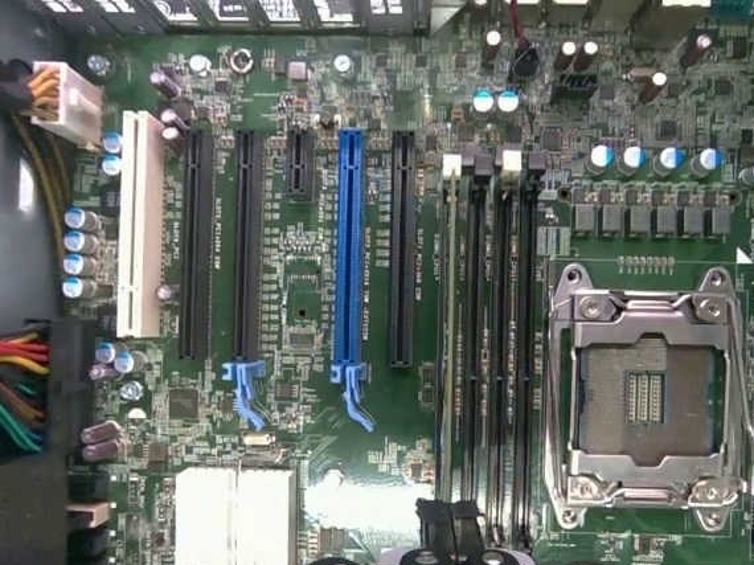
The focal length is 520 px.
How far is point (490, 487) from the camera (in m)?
0.20
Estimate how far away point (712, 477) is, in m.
0.20
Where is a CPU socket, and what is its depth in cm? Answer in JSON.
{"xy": [647, 398], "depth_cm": 20.0}
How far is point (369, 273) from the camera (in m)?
0.21
